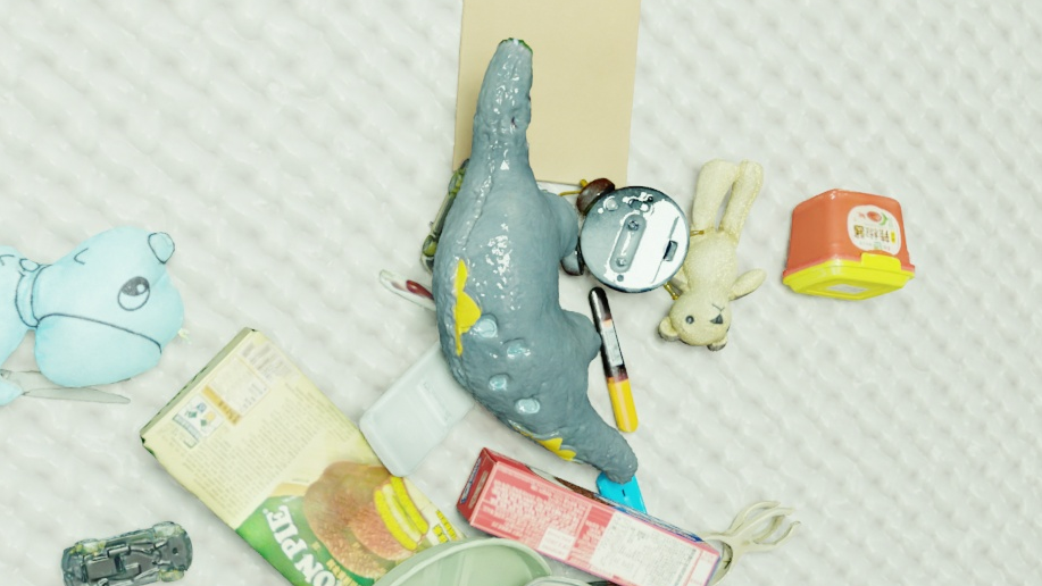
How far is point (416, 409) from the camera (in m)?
0.768
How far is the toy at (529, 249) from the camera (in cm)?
76.1
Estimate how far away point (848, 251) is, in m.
0.846
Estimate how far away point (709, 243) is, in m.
0.817
